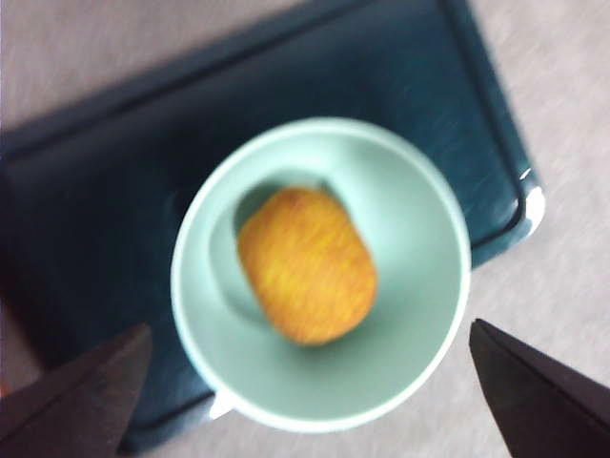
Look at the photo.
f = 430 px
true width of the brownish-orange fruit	5.4 cm
